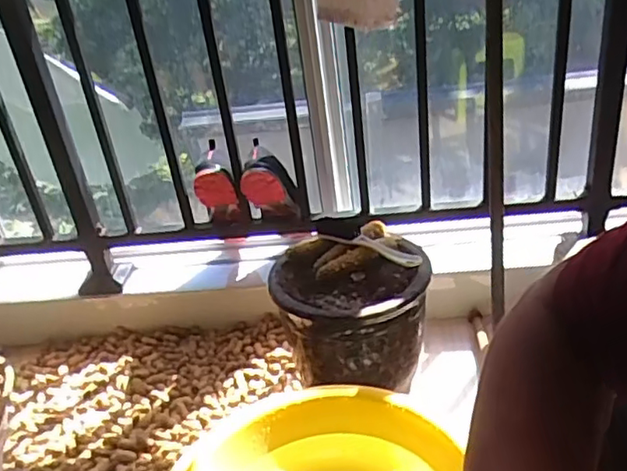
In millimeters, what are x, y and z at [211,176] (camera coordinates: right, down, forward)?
(-199, -115, 1211)

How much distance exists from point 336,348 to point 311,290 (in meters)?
0.10

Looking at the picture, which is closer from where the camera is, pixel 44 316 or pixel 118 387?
pixel 118 387

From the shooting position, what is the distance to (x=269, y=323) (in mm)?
1363

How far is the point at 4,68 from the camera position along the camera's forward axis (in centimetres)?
119.2

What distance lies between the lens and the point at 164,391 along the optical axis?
4.048ft

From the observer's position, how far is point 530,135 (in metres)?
1.42

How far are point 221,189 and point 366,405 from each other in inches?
25.11

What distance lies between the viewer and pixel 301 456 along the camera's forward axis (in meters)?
0.74

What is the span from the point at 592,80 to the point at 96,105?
1.07m

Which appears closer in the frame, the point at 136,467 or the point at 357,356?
the point at 357,356

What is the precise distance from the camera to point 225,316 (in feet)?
4.67

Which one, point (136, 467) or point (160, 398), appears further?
point (160, 398)

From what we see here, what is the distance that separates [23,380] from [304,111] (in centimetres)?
90.9

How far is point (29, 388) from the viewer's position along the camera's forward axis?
129.9 cm

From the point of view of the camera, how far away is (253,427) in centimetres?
73.4

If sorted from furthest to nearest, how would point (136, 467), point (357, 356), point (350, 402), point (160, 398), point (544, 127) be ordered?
point (544, 127)
point (160, 398)
point (136, 467)
point (357, 356)
point (350, 402)

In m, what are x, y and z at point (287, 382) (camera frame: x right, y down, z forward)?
(-0.053, 0.295, 1.238)

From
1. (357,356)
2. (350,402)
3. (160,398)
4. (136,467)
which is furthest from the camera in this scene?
(160,398)

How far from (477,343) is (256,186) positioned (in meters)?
0.56

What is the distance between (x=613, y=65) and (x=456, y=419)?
0.75 metres

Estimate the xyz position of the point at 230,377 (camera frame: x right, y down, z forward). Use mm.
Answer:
(-165, 283, 1240)

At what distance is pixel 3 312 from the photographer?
1.39m
